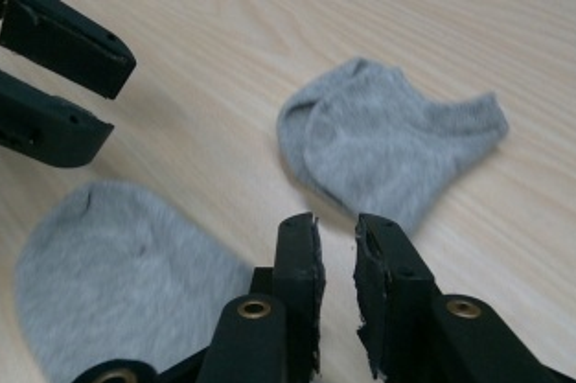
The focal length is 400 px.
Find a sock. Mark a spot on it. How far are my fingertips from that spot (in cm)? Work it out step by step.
Where the fingertips would meet: at (332, 244), depth ≈ 11.2 cm
Sock: at (378, 144), depth ≈ 16.9 cm
Ahead = object depth - fingertip depth = 16.9 - 11.2 = 5.7 cm
Right of the fingertips ≈ 2.4 cm
Down from the fingertips ≈ -3.9 cm
Total distance = sqrt(ahead^2 + right^2 + down^2) = sqrt(5.7^2 + 2.4^2 + (-3.9)^2) = 7.3 cm
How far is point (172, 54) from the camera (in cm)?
22.3
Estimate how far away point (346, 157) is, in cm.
16.5
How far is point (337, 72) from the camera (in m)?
0.19
